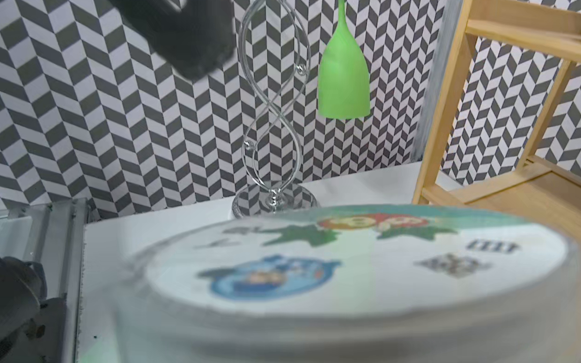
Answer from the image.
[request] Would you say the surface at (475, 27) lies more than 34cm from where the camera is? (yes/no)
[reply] no
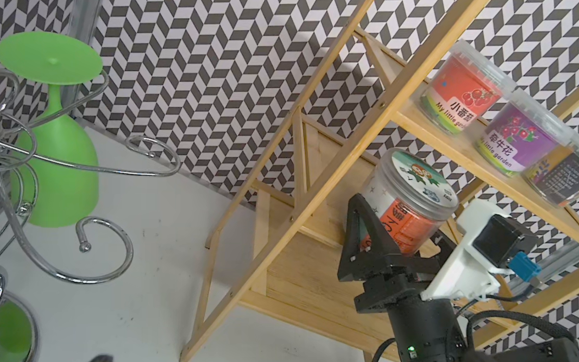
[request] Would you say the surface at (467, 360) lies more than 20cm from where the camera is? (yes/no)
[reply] no
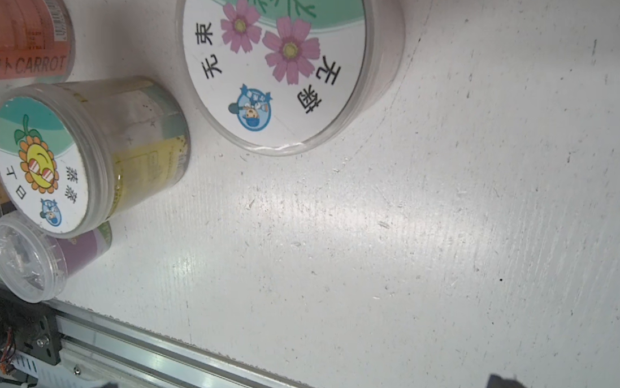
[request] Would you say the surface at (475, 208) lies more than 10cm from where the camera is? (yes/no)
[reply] yes
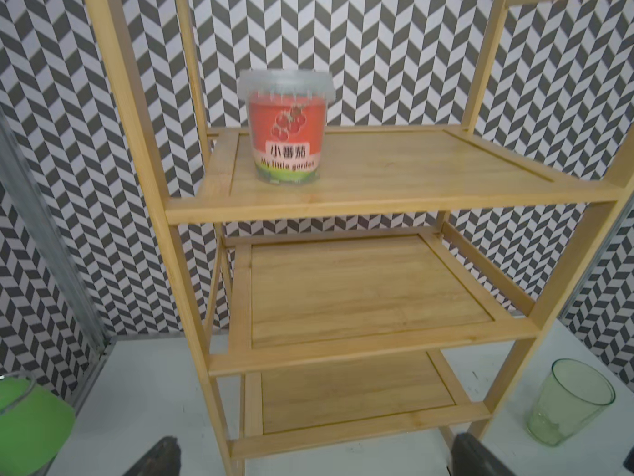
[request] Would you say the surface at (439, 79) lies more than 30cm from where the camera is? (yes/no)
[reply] yes
